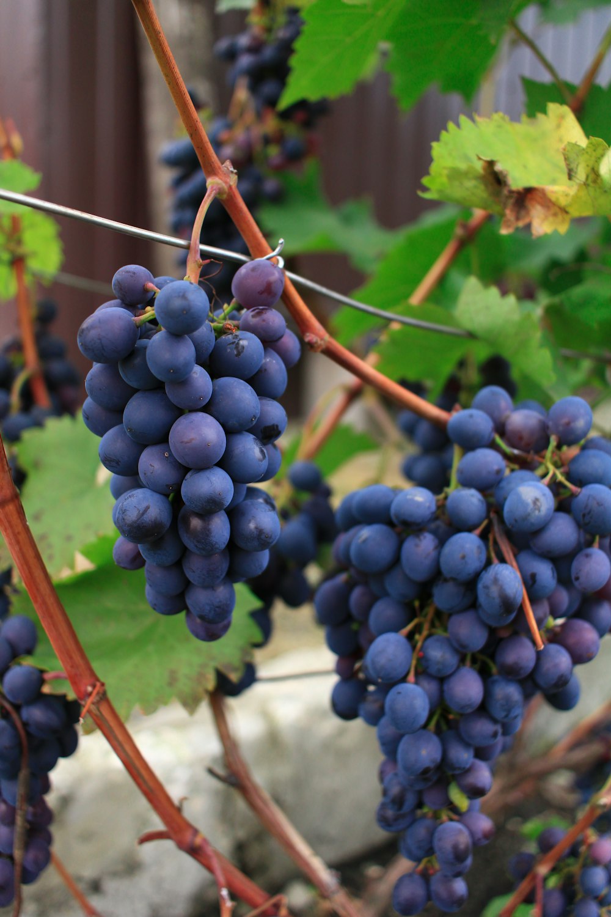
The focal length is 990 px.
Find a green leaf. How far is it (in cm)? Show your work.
Location: (144, 641)
Endpoints: (16, 603), (241, 670)
Size in the image = √((241 − 16)² + (670 − 603)²) = 235 px
True size ≈ 11.6 cm
Depth = focal length × true size / size in the image = 990 × 11.6 / 235 = 48.9 cm
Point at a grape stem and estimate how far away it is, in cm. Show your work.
Location: (515, 566)
Endpoints: (493, 515), (541, 648)
Size in the image = √((541 − 493)² + (648 − 515)²) = 141 px
True size ≈ 5.9 cm
Depth = focal length × true size / size in the image = 990 × 5.9 / 141 = 41.4 cm
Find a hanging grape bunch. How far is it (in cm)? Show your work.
Location: (190, 433)
Endpoints: (185, 282), (201, 639)
Size in the image = √((201 − 185)² + (639 − 282)²) = 357 px
True size ≈ 12.7 cm
Depth = focal length × true size / size in the image = 990 × 12.7 / 357 = 35.2 cm
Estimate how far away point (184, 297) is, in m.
0.324
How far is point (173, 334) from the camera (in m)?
0.331
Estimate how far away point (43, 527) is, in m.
0.543
